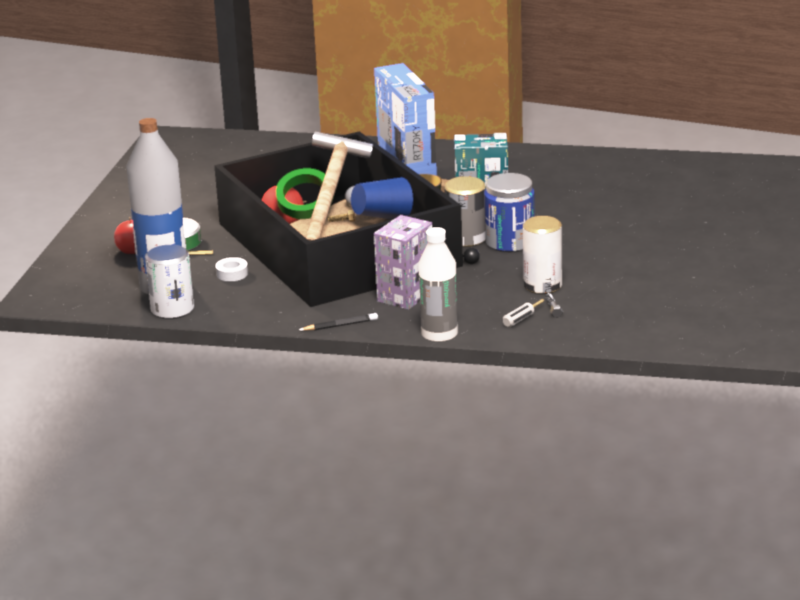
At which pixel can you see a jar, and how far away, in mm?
(507, 210), 3703 mm

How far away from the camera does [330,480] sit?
15.611 ft

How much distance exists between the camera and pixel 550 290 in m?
3.589

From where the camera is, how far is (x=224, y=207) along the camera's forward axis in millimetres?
3856

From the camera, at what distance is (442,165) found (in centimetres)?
410.8

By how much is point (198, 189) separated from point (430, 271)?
803 mm

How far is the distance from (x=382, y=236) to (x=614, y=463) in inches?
56.47

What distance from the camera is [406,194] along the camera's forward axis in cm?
370.3

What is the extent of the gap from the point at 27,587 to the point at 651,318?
1.633 metres

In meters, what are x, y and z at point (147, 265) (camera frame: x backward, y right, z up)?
(-3.539, -0.429, 0.059)

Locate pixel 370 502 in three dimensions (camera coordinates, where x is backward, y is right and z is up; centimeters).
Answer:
(-466.9, -6.6, -45.4)

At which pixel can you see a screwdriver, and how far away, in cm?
[519,314], 349.1 cm

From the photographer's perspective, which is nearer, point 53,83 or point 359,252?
point 359,252

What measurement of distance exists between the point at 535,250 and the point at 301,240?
1.309 ft

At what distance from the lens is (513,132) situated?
18.966 ft

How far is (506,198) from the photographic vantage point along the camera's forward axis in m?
3.698

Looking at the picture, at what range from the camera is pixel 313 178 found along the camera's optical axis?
381.1 cm

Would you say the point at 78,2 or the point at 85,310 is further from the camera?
the point at 78,2

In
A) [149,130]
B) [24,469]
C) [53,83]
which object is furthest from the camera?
[53,83]
